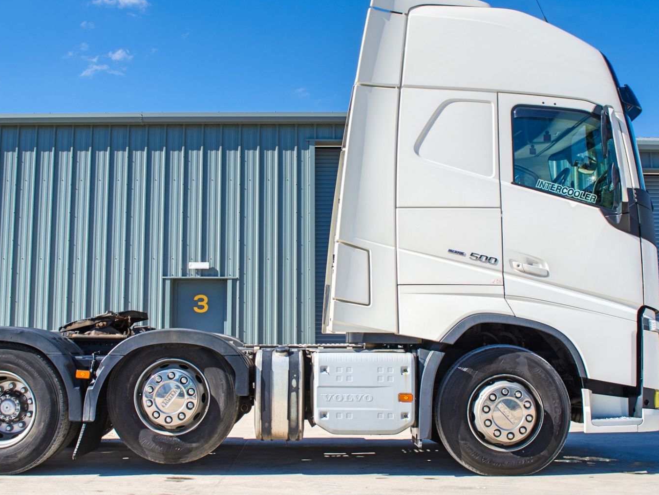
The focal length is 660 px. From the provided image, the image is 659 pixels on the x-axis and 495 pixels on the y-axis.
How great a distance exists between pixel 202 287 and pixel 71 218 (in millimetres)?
2903

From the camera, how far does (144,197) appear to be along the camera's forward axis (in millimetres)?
12657

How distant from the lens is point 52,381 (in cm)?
567

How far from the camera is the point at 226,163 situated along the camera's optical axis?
12.8 m

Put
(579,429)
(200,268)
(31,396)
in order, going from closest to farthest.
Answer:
1. (31,396)
2. (579,429)
3. (200,268)

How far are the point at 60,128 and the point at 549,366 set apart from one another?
34.6 feet

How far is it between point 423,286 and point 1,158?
10173 millimetres

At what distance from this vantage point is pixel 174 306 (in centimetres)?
1254

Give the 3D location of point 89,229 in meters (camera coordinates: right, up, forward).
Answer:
(-4.64, 0.35, 12.56)

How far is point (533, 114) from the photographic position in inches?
237

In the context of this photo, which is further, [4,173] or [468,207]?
[4,173]

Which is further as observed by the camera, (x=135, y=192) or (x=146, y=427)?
(x=135, y=192)

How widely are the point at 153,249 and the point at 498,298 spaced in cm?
831

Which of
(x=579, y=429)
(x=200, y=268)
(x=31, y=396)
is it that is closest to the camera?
(x=31, y=396)

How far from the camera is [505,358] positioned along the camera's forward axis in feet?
19.1

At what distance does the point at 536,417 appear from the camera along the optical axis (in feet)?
19.1

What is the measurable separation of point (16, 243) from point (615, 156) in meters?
10.8

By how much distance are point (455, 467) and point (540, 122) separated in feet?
10.9

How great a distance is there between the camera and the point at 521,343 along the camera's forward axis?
6.26 metres

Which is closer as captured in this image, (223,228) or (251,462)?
(251,462)

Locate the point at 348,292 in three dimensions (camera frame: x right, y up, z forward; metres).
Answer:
(0.16, -0.40, 5.83)

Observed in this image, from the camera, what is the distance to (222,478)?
5804 mm

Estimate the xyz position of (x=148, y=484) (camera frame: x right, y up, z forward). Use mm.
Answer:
(-1513, -1974, 5477)
